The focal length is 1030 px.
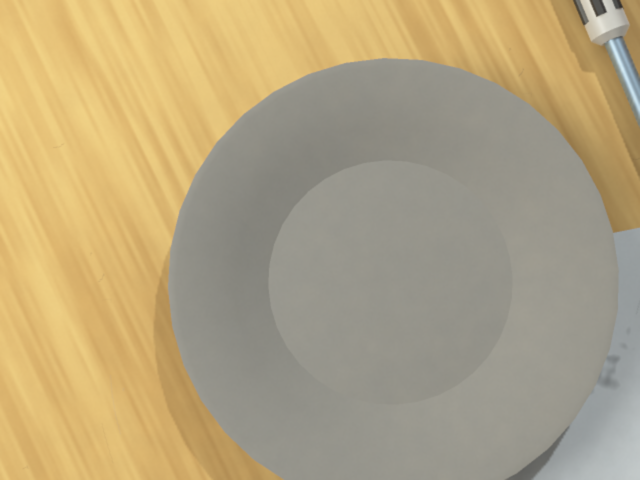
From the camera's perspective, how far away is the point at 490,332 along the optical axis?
408 mm

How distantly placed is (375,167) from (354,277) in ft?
0.148

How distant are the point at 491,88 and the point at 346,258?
0.087m

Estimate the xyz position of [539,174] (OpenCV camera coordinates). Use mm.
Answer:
(86, -26, 403)

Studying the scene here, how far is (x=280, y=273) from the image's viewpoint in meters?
0.410

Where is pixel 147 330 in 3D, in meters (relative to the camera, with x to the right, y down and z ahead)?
(-0.069, 0.036, 0.413)

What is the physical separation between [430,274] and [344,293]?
0.035 meters

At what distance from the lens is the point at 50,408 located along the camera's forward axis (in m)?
0.410

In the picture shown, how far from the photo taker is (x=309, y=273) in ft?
1.346

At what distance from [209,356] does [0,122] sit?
0.130 metres

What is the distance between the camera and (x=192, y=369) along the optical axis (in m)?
0.390

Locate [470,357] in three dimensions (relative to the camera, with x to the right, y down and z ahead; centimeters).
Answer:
(5.9, 4.6, 40.7)

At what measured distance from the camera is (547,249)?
405mm

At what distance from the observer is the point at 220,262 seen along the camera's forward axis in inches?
15.82

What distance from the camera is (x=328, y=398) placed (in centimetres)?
40.4

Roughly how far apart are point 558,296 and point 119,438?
0.596 ft

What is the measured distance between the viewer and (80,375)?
1.350ft

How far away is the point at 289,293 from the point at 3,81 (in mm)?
146
